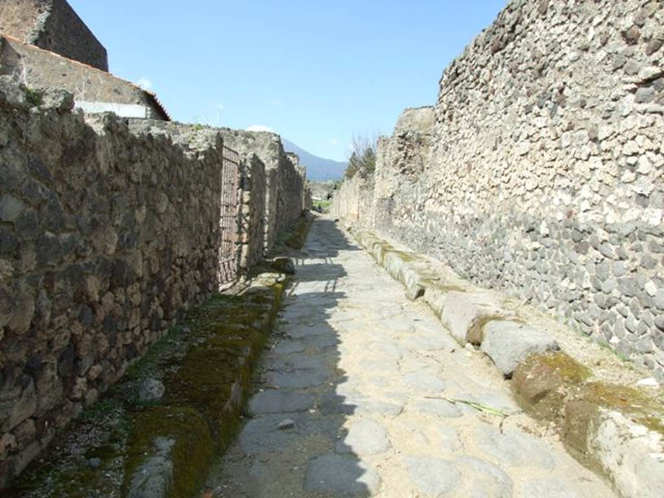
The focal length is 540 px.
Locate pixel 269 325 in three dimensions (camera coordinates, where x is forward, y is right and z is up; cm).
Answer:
(520, -60, -74)

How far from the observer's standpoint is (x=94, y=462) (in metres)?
2.08

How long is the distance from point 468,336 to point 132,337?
304 cm

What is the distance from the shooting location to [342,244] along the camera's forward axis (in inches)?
599

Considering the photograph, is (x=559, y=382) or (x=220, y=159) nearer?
(x=559, y=382)

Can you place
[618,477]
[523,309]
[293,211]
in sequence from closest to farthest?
[618,477] → [523,309] → [293,211]

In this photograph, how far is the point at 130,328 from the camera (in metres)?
3.12

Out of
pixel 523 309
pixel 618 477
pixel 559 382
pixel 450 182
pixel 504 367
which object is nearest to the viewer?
pixel 618 477

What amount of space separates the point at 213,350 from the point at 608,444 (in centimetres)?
240

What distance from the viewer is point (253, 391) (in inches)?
148

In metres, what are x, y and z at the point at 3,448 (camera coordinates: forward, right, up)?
(1.86, -1.13, -0.69)

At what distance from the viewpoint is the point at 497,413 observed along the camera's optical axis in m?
3.54

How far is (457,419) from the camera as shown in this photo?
3.42 meters

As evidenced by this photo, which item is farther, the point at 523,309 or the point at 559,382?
the point at 523,309

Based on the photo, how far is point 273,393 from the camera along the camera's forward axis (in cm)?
374

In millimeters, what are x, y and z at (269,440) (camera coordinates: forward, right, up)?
(3035, -353, -1080)

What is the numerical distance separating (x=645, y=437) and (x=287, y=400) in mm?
2087

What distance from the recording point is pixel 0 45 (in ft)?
41.8

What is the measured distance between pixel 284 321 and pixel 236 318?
1.20 meters

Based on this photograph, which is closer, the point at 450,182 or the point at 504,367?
the point at 504,367

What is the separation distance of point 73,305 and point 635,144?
12.3ft

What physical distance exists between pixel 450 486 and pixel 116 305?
6.39ft

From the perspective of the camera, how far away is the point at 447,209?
9031mm
